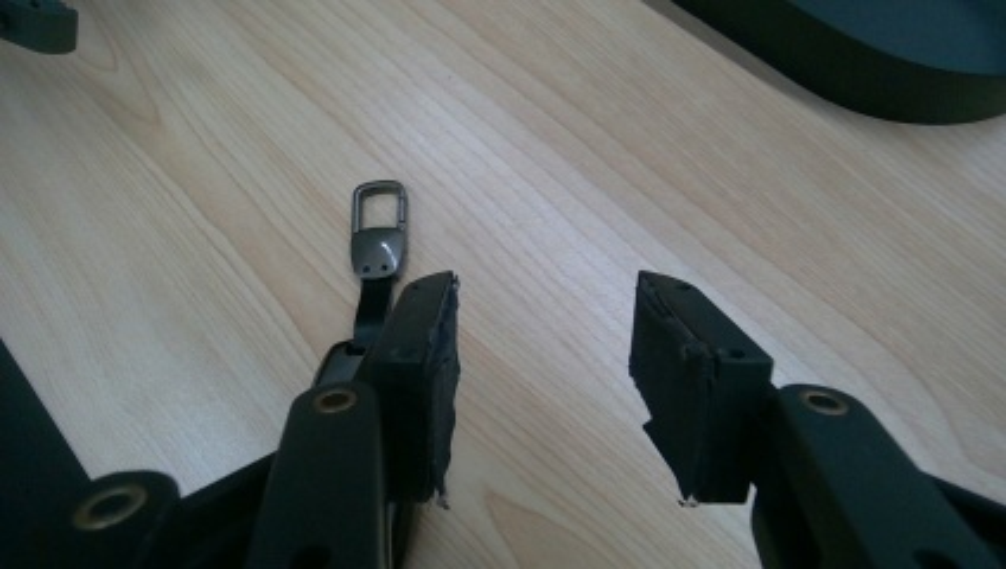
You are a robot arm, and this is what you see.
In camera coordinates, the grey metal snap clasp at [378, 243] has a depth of 19.3 centimetres.
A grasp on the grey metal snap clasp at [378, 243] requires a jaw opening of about 2.0 centimetres.
